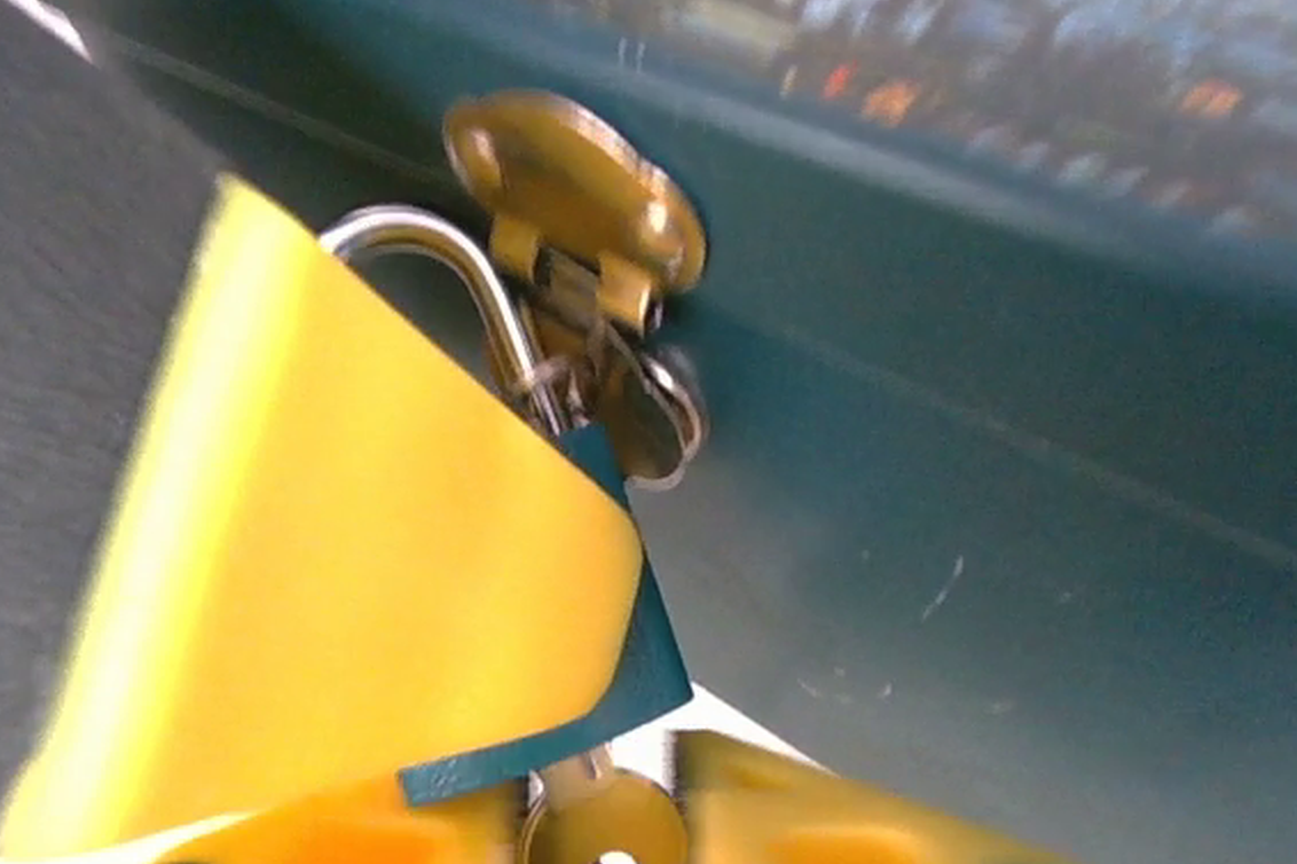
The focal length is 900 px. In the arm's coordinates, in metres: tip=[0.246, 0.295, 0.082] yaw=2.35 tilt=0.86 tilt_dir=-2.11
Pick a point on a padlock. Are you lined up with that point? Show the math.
Padlock: at (640, 679)
Going straight down, the gripper lands at: (604, 772)
Offset right in the image ≈ 0.009 m
Offset up in the image ≈ 0.008 m
Image right, in the arm's axes = (cos(yaw), sin(yaw)) = (cos(2.35), sin(2.35)) = (-0.703, 0.711)
Image up, in the arm's axes = (-sin(yaw), cos(yaw)) = (-0.711, -0.703)
Move = offset right × image right + offset up × image up = 0.009 × (-0.703, 0.711) + 0.008 × (-0.711, -0.703) = (-0.012, 0.001) m
Target = tip + move = (0.246, 0.295) + (-0.012, 0.001) = (0.234, 0.296) m
Distance to move = √((-0.012)² + 0.001²) = 0.012 m
Lined up (within 0.02 m)? 0.012 < 0.02, so yes
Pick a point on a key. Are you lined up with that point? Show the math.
Key: at (601, 839)
Going straight down, the gripper lands at: (604, 772)
Offset right in the image ≈ 0.004 m
Offset up in the image ≈ -0.006 m
Image right, in the arm's axes = (cos(yaw), sin(yaw)) = (cos(2.35), sin(2.35)) = (-0.703, 0.711)
Image up, in the arm's axes = (-sin(yaw), cos(yaw)) = (-0.711, -0.703)
Move = offset right × image right + offset up × image up = 0.004 × (-0.703, 0.711) + (-0.006) × (-0.711, -0.703) = (0.001, 0.007) m
Target = tip + move = (0.246, 0.295) + (0.001, 0.007) = (0.247, 0.302) m
Distance to move = √(0.001² + 0.007²) = 0.007 m
Lined up (within 0.02 m)? 0.007 < 0.02, so yes
